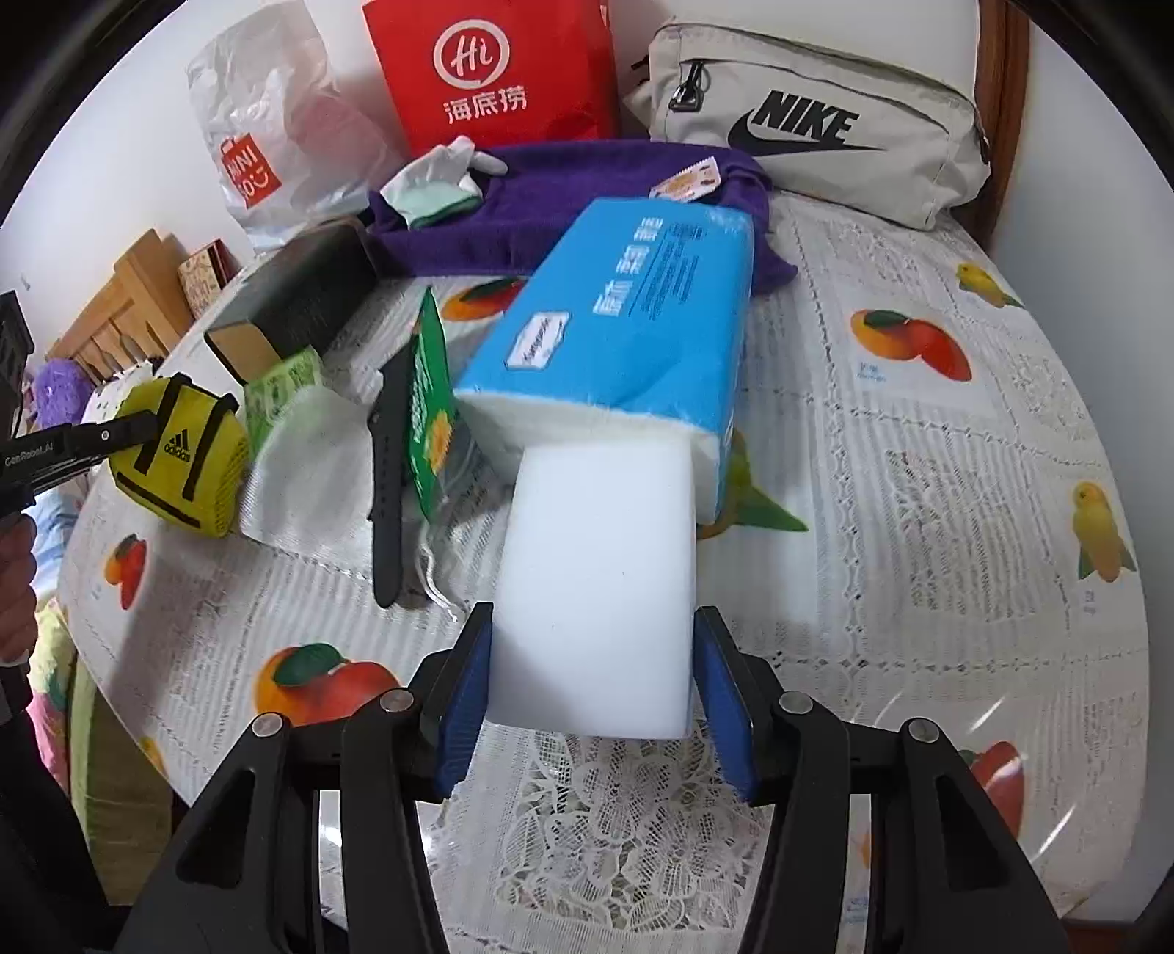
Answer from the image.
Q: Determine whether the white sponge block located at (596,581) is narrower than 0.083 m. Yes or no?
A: yes
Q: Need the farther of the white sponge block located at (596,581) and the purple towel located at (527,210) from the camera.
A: I think the purple towel.
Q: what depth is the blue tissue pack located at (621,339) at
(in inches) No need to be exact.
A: Roughly 5 in.
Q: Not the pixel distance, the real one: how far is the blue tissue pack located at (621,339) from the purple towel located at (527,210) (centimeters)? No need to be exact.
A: 27 cm or so.
